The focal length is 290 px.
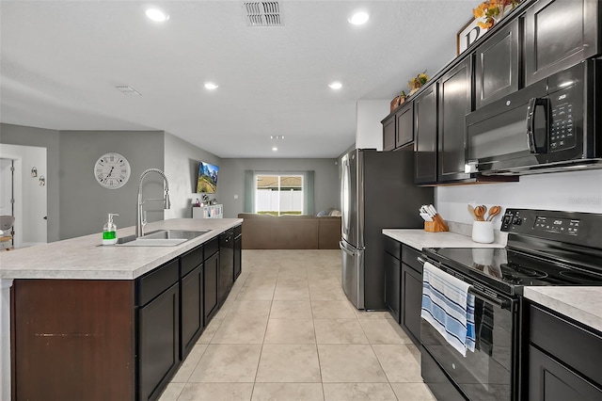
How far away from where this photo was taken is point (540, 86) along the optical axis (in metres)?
1.30

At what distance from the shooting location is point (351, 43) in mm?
2428

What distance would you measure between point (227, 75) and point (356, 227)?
2.15 m

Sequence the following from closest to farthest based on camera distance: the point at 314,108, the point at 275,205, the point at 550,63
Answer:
the point at 550,63 < the point at 314,108 < the point at 275,205

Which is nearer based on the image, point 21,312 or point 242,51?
point 21,312

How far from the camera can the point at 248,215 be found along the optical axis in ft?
21.2

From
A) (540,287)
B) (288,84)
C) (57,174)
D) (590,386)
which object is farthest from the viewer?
(57,174)

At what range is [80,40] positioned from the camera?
7.82ft

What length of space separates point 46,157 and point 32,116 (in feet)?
3.86

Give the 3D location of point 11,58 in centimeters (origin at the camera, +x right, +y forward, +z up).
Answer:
(-278, 275, 136)

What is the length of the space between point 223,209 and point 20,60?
282 inches

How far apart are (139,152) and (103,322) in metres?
5.10

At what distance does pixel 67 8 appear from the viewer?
200cm

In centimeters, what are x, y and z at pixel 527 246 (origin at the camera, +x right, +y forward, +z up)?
(136, 172, -28)

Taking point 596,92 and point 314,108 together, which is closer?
point 596,92

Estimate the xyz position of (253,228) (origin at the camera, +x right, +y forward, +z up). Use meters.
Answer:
(-1.06, 6.38, -0.62)

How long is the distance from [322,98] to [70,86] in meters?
3.06

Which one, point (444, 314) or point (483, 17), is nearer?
point (444, 314)

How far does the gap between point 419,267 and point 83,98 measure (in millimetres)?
4574

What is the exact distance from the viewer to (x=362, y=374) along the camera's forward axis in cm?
200

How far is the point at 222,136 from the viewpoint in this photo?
6238mm

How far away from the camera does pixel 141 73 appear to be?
3041 millimetres

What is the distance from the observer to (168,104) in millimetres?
4043
